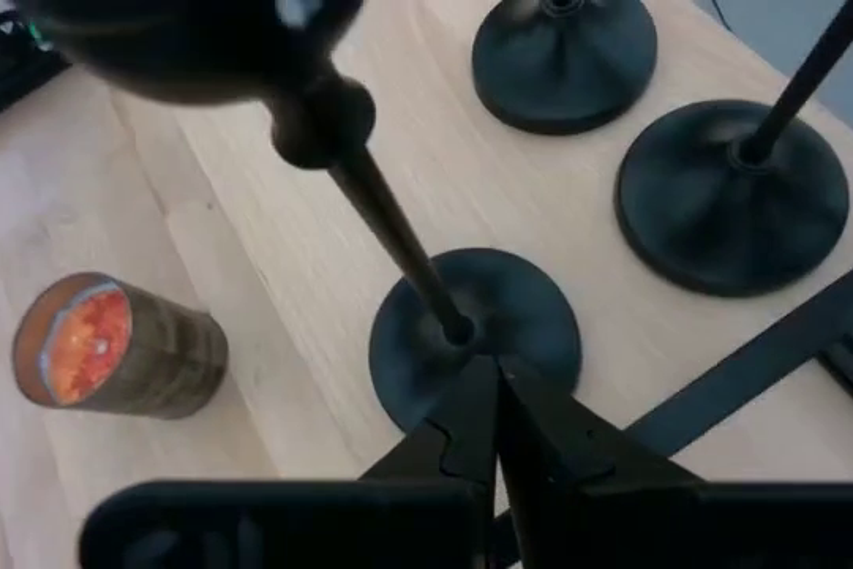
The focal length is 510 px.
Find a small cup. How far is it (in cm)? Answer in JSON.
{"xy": [108, 339], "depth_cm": 28.9}
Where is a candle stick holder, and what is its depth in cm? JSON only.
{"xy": [732, 190], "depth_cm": 14.9}
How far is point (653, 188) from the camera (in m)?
0.16
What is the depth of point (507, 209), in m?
0.18
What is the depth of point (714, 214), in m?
0.15
